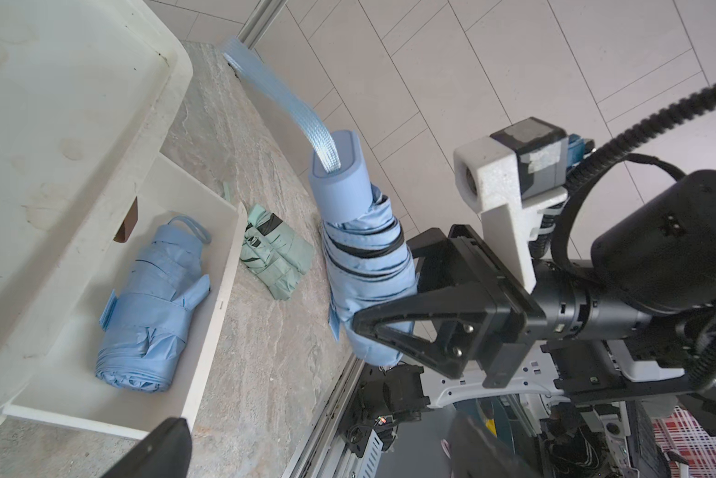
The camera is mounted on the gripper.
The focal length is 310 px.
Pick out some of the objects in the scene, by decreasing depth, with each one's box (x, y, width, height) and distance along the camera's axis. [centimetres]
- green folded umbrella: [248, 204, 66, 70], 59.7 cm
- green folded umbrella: [240, 225, 62, 75], 54.4 cm

